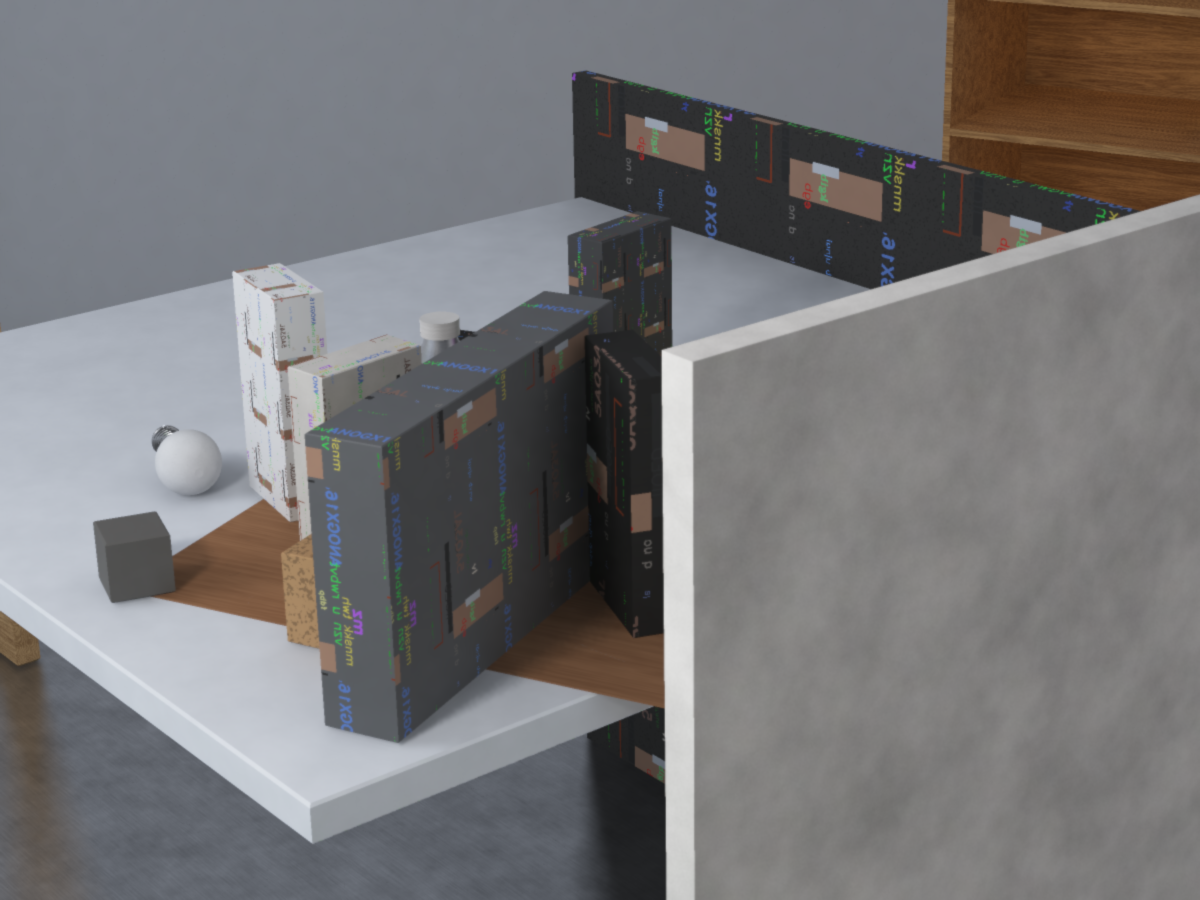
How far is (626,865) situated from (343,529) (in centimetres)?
130.2

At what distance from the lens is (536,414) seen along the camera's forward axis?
1554 mm

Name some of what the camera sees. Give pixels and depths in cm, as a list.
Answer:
- cube [134,556]: 164.5 cm

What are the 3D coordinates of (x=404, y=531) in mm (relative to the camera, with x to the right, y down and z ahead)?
(-120, 50, 1418)

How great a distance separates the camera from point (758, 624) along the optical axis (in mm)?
1049

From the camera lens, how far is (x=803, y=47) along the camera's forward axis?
4.64 m

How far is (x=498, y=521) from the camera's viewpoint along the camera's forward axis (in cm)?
152.8

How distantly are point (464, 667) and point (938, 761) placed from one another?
43.8 cm

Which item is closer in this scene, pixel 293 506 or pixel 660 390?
pixel 660 390

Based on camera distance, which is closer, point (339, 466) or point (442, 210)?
point (339, 466)

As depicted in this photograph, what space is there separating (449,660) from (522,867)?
3.883 ft

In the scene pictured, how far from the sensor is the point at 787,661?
3.507 ft

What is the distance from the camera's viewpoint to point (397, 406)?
56.74 inches

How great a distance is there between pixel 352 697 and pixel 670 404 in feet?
1.73

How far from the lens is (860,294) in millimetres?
1058

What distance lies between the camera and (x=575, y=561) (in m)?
1.64

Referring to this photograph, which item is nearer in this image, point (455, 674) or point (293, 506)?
point (455, 674)

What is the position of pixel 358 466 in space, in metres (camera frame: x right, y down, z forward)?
(-0.145, 0.010, 1.391)
